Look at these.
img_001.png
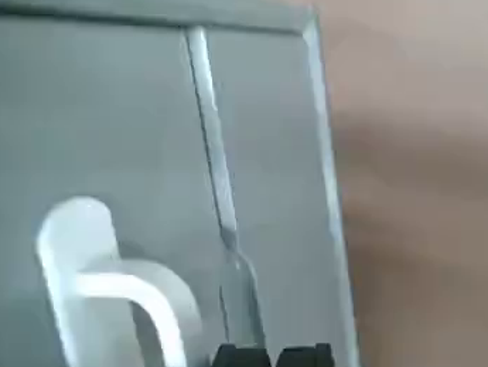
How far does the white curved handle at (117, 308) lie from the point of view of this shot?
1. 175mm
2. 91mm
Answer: 1. 175mm
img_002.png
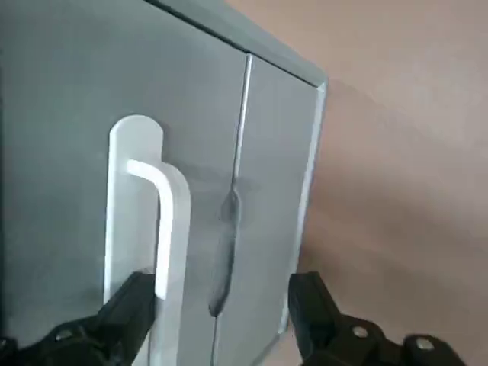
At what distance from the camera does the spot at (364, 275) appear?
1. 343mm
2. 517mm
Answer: 1. 343mm
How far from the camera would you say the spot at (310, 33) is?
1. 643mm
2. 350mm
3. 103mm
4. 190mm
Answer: 2. 350mm
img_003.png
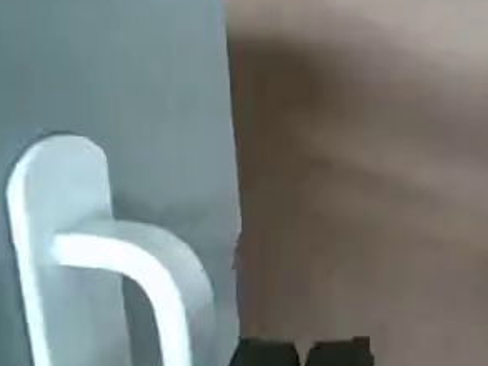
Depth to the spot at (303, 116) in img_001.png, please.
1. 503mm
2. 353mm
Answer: 2. 353mm
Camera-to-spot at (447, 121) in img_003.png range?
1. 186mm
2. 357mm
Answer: 2. 357mm
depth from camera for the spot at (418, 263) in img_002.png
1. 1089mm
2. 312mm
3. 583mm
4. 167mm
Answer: 2. 312mm
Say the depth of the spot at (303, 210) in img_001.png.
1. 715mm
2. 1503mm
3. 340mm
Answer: 3. 340mm
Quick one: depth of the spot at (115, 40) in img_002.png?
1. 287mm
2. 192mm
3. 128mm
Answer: 3. 128mm
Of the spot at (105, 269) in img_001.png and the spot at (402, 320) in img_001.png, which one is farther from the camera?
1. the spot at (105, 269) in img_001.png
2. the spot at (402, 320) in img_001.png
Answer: 2. the spot at (402, 320) in img_001.png
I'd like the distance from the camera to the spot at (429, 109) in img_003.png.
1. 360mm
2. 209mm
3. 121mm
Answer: 1. 360mm
